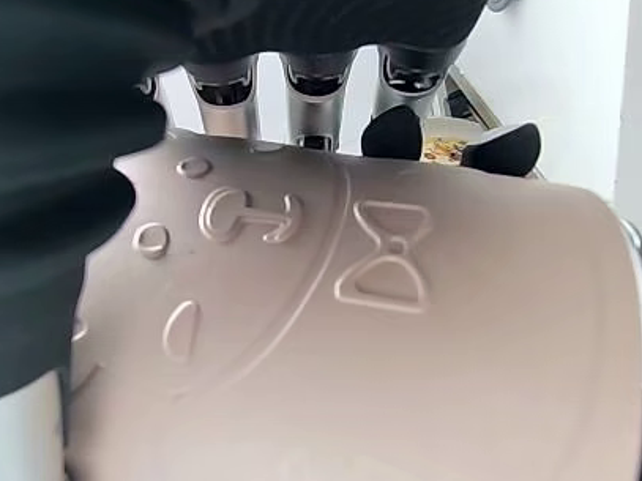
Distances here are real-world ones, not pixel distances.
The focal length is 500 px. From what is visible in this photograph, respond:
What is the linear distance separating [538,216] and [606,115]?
0.262 metres

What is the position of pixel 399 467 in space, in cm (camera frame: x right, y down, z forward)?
(1.2, 3.6, 7.9)

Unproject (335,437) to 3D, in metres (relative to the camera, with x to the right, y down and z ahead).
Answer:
(0.002, 0.032, 0.080)

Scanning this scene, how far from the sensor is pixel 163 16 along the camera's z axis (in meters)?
0.056

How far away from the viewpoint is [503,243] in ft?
0.300

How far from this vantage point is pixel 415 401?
0.080 m

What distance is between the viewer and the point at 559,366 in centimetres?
8.1

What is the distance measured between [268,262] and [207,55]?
0.038 m

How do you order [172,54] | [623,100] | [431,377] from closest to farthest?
[172,54]
[431,377]
[623,100]

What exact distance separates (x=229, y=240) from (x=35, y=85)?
50 millimetres

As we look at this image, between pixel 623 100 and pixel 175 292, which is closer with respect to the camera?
pixel 175 292

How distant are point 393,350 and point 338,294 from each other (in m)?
0.013

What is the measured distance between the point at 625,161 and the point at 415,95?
250 mm

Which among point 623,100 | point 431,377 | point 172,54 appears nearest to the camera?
point 172,54

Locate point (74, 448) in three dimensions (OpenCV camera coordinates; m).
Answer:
(-0.041, 0.035, 0.081)

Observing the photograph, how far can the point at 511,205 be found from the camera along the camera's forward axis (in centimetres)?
9.8

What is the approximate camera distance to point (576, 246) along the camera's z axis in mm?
93

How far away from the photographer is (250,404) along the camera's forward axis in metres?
0.081

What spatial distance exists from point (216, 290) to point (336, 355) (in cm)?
2.5

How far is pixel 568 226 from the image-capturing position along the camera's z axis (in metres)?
0.095

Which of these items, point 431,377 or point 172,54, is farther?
point 431,377

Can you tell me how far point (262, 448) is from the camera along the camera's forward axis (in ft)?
0.262

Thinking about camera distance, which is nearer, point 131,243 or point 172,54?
point 172,54
